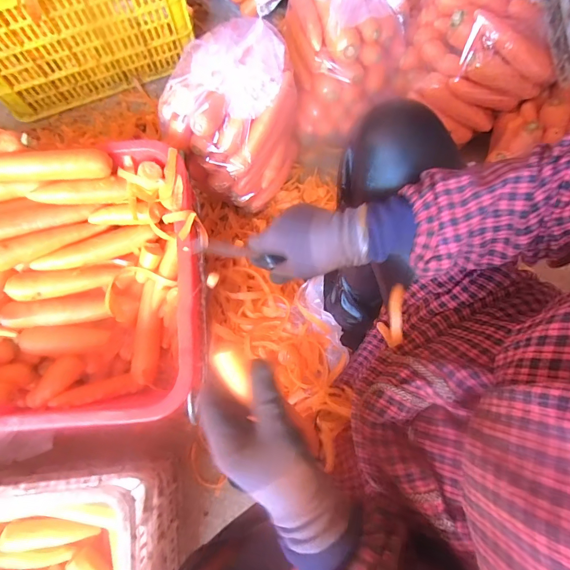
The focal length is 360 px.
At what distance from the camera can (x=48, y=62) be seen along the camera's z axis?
2.698 feet

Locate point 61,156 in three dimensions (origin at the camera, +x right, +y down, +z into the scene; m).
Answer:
(-0.335, -0.192, 0.530)

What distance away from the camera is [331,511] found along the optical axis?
27.0cm

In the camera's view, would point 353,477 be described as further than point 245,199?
No

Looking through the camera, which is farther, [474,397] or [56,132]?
[56,132]

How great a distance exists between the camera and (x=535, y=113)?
0.747 meters

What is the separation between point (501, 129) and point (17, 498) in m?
1.091

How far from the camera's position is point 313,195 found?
87.1 centimetres

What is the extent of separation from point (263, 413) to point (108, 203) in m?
0.476

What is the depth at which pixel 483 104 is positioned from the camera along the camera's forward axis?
0.719m

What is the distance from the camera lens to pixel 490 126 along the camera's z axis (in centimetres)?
77.4

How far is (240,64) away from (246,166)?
157 mm

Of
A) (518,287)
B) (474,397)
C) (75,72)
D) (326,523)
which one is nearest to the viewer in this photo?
(326,523)

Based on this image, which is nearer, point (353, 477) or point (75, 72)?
point (353, 477)

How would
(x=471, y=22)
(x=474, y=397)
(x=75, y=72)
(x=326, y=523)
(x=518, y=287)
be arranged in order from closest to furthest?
(x=326, y=523) → (x=474, y=397) → (x=518, y=287) → (x=471, y=22) → (x=75, y=72)

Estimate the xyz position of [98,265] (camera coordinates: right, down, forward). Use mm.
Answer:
(-317, -32, 600)

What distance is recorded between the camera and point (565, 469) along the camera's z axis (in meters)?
0.181

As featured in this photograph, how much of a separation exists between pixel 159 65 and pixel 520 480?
1103 millimetres

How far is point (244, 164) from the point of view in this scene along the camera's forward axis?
644 millimetres

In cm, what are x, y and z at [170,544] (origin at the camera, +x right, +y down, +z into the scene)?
(-20.0, 45.2, 61.3)

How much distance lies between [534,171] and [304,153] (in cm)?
62.0

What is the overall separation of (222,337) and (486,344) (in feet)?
1.526

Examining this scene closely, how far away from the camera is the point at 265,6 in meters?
0.951
